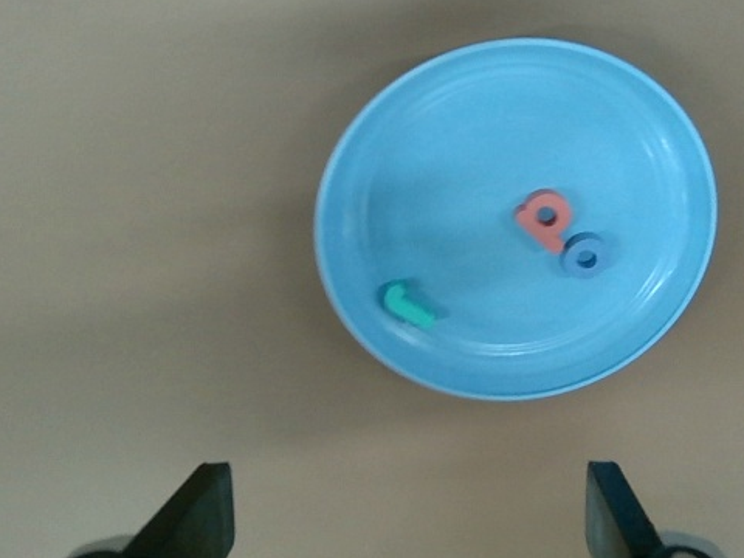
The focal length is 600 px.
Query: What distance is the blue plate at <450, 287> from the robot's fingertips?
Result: approx. 17.4 centimeters
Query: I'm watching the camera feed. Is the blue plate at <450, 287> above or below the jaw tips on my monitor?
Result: above
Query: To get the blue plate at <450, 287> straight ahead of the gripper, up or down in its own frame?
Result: up
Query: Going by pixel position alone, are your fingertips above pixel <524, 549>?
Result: yes
